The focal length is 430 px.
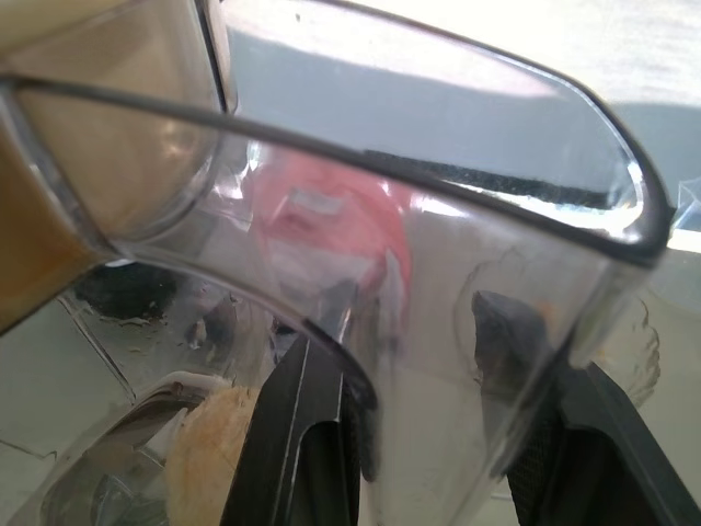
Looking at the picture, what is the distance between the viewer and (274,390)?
0.230 feet

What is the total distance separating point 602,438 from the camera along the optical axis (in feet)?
0.204

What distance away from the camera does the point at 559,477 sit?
67mm

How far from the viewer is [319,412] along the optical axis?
65mm

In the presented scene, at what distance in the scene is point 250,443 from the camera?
0.061m

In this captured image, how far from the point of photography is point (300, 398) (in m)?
0.068

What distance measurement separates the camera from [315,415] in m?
0.065

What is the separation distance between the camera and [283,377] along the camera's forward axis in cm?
7.3
